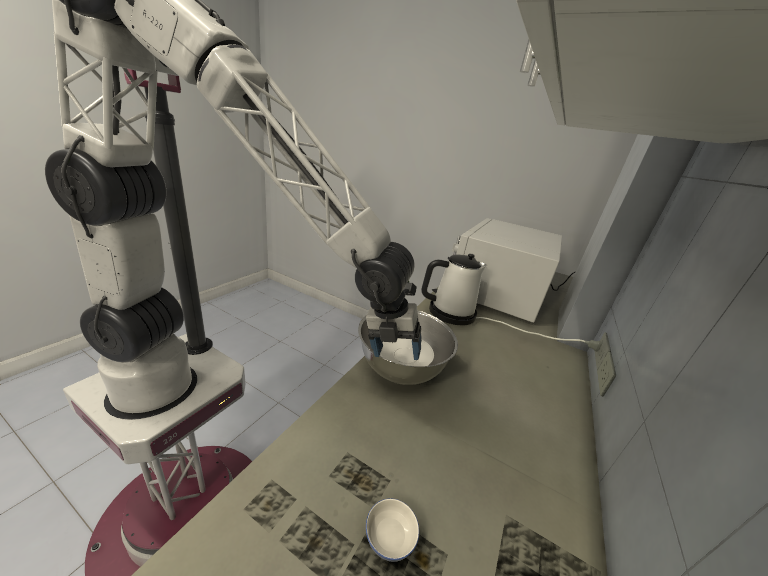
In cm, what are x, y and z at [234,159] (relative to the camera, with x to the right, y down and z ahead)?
(-115.1, -99.0, 236.9)

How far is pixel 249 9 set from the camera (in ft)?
6.919

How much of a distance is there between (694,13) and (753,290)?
0.444 metres

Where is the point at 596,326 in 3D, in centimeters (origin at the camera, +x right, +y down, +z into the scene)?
(71.0, 12.9, 102.7)

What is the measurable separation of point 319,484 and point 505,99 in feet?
6.205

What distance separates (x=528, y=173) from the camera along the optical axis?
169.3cm

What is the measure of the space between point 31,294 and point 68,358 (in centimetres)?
42.6

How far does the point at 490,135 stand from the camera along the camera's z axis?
5.649ft

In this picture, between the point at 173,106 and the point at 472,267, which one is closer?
the point at 472,267

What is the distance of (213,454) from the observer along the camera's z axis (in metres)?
1.384

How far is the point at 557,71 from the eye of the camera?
29.4 cm

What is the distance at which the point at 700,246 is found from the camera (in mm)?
584

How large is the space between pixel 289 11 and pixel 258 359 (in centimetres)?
232.9

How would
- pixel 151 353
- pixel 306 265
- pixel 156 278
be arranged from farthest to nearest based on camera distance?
pixel 306 265, pixel 151 353, pixel 156 278

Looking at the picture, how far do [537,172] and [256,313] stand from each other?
220.4 cm

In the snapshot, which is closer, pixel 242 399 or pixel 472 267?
pixel 472 267

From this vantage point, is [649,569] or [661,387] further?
[661,387]

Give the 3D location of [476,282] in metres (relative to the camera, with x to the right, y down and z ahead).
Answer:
(0.323, -0.019, 1.072)

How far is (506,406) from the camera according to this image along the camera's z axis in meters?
0.787

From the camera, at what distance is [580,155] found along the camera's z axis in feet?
5.106

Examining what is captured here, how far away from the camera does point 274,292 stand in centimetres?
283.3

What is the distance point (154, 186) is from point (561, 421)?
1079 mm

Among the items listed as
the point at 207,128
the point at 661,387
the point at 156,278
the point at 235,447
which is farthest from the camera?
the point at 207,128
